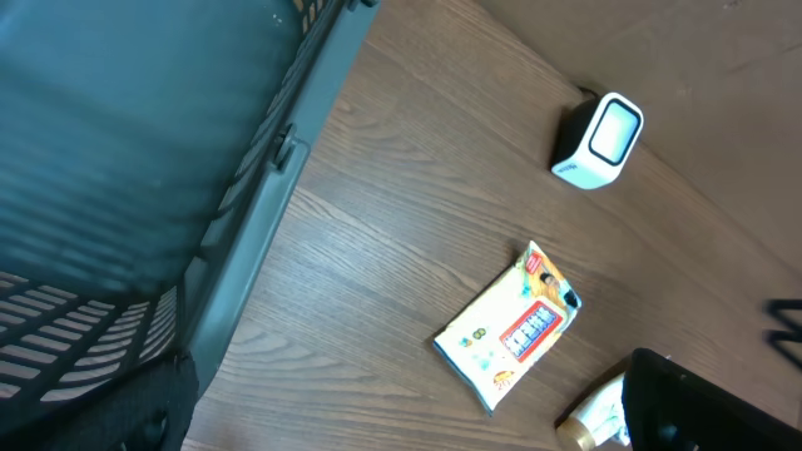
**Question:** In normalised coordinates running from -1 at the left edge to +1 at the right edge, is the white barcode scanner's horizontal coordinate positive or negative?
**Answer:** positive

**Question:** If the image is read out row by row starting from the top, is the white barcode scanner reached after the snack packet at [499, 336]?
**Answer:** no

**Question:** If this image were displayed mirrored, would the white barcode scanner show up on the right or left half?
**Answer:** left

